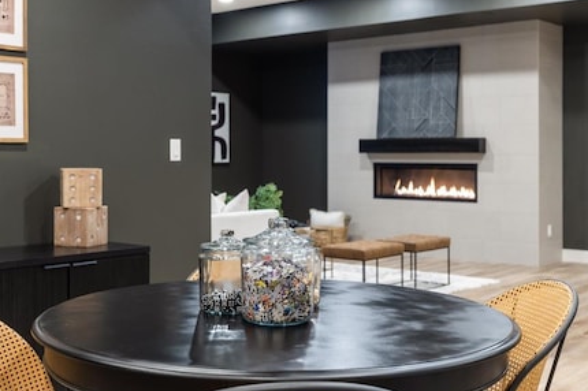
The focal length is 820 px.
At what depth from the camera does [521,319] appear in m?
2.19

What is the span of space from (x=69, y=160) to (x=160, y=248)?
2.34 ft

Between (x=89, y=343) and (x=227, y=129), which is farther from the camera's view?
(x=227, y=129)

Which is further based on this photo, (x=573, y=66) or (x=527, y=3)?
(x=573, y=66)

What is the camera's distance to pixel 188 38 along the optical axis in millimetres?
4278

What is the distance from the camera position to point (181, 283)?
2.47m

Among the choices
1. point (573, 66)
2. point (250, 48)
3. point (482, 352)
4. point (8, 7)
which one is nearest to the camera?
point (482, 352)

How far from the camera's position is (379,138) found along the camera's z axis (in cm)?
908

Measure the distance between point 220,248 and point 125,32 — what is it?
7.45ft

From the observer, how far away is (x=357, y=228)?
9466mm

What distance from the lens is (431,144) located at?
8650mm

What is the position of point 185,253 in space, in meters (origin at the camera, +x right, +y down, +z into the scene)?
(-0.57, 0.31, 4.33)

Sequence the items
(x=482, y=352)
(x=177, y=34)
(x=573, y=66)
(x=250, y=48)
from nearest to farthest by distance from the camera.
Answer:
(x=482, y=352)
(x=177, y=34)
(x=573, y=66)
(x=250, y=48)

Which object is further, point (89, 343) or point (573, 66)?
point (573, 66)

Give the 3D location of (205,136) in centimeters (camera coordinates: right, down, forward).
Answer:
(-47, -32, 439)

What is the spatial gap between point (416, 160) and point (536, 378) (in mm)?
7094

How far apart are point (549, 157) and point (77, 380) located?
7.37 meters

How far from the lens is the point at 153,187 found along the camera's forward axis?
13.5 ft

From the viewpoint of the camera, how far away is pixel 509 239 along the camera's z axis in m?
8.34

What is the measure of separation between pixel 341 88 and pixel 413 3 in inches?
75.4

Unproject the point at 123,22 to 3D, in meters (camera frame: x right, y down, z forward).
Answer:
(-0.83, -0.84, 3.95)

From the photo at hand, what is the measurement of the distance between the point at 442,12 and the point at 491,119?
4.44ft

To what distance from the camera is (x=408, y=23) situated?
26.5 feet
